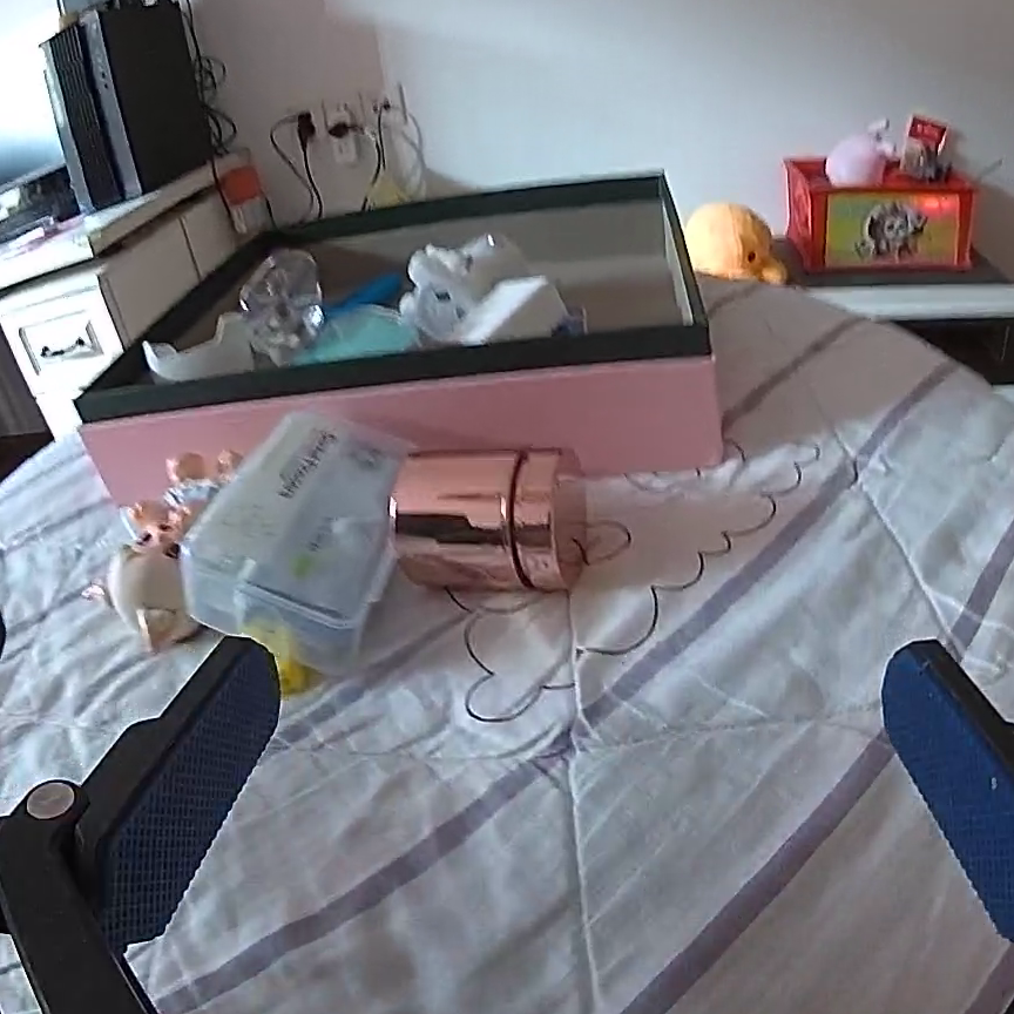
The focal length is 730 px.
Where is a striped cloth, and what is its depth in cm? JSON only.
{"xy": [599, 874], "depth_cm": 14.4}
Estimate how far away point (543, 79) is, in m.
1.238
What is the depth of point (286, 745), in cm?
18.3
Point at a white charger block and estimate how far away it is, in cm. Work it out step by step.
Pixel: (520, 309)
Edge pixels: (465, 314), (563, 302)
Size in the image = √((563 - 465)² + (314 - 302)²) = 99 px
Physical size ≈ 4.6 cm
Depth = focal length · physical size / size in the image = 730 · 4.6 / 99 = 33.9 cm
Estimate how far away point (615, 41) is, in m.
1.190
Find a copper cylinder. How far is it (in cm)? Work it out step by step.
Pixel: (494, 520)
Edge pixels: (487, 451), (487, 588)
Size in the image = 588 - 451 = 137 px
Physical size ≈ 4.2 cm
Depth = focal length · physical size / size in the image = 730 · 4.2 / 137 = 22.4 cm
